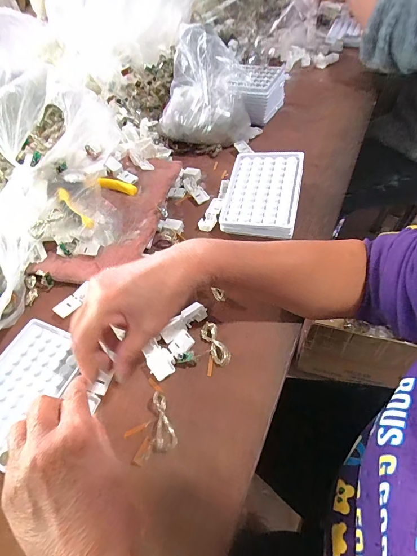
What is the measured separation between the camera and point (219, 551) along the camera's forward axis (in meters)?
0.24

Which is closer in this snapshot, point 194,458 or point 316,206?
point 194,458

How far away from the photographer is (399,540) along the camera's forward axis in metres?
0.18

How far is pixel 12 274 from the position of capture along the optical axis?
12.43 inches

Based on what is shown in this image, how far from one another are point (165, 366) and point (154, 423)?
0.170 feet

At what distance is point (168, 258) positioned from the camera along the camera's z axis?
0.26 meters

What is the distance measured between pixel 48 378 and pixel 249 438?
212mm

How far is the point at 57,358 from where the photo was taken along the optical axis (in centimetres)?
34.1

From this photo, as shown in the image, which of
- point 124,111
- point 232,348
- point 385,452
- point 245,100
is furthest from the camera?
point 124,111

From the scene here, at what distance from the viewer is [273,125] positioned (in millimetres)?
580

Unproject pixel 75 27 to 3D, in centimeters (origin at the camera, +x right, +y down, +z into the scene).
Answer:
(-29.2, -54.9, 69.6)

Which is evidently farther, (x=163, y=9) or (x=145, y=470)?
(x=163, y=9)

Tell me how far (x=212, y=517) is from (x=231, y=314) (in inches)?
7.26

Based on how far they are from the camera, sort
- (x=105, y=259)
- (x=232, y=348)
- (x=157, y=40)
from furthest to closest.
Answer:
(x=157, y=40)
(x=105, y=259)
(x=232, y=348)

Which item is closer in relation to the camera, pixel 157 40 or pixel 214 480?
pixel 214 480

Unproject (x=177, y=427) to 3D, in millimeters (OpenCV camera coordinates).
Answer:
(-28, 136, 288)

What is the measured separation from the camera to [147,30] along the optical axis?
2.147 feet

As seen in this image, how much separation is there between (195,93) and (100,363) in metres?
0.45

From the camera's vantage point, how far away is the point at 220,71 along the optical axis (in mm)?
504

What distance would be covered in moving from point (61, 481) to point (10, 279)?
20.2 cm

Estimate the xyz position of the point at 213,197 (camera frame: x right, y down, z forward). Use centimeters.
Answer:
(0.7, -12.1, 47.7)

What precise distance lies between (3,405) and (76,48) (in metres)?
0.79

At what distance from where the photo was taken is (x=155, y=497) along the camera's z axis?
26.2 centimetres
